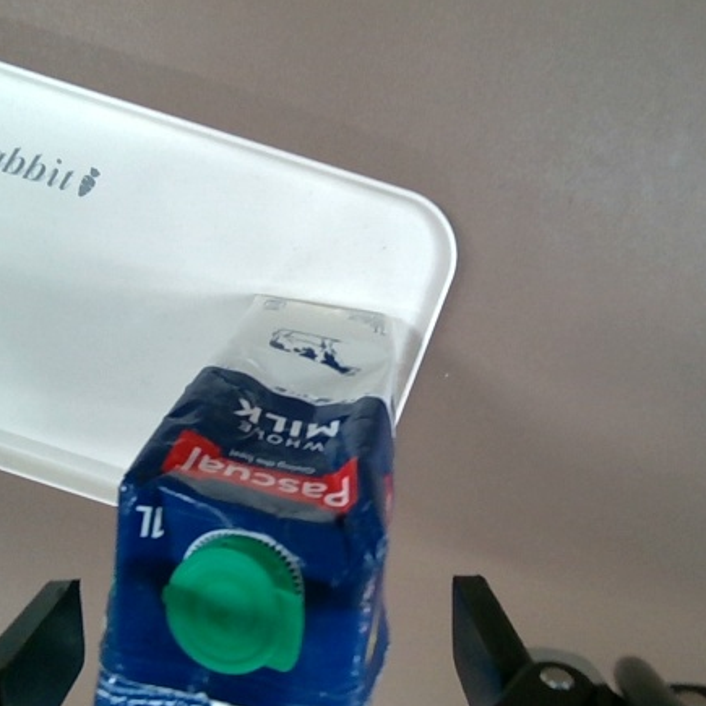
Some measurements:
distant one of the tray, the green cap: tray
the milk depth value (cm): 14.1
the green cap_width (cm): 3.1
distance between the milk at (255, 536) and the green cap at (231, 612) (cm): 1.7
